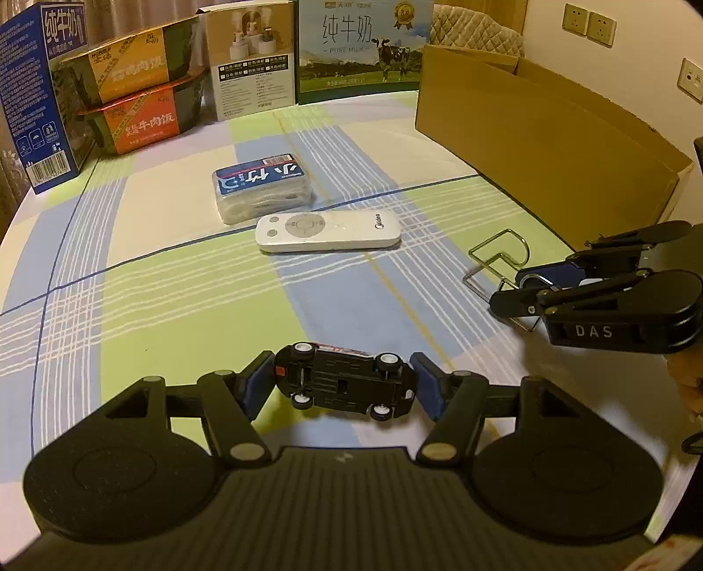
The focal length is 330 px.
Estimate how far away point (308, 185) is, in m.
0.279
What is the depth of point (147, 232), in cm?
26.2
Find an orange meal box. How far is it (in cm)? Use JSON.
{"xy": [145, 125], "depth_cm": 35.6}
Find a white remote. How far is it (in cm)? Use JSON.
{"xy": [327, 232], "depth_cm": 25.1}
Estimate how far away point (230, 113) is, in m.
0.430
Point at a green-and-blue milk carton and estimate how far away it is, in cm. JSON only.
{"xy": [364, 48], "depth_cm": 44.9}
